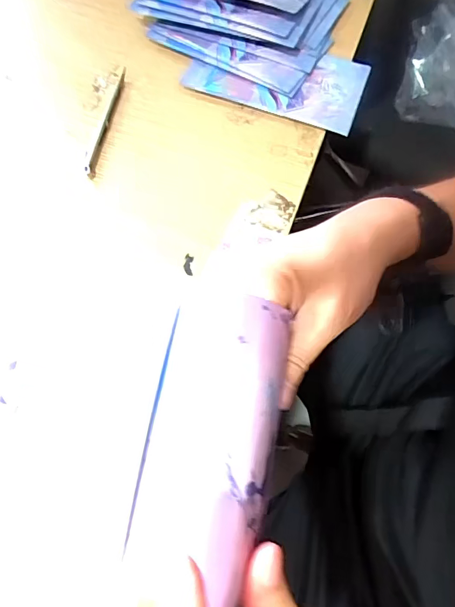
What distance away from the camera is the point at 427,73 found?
2.330 feet

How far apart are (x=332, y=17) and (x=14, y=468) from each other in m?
0.634

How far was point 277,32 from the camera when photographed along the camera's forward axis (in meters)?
0.467

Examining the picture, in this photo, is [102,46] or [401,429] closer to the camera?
[401,429]

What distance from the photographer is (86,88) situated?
479 mm

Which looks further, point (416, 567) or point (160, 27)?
point (160, 27)

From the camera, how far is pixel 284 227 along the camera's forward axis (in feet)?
1.342

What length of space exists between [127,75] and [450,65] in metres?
0.562

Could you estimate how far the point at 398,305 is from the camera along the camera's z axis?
291mm

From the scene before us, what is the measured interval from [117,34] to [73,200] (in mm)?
237

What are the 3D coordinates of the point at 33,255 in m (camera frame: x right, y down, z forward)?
(-0.206, -0.051, 0.439)

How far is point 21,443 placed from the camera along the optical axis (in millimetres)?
405

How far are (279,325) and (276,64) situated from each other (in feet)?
1.276

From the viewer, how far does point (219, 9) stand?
47.9 cm

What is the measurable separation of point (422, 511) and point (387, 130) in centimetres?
61.6

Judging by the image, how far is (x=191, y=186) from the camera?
43.1 cm

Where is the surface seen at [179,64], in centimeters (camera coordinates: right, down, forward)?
(-5.7, -28.3, 49.0)

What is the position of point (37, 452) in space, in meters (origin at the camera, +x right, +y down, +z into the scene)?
(-0.188, 0.147, 0.409)

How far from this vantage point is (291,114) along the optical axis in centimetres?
45.8

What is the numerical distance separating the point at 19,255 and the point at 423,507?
1.587 ft
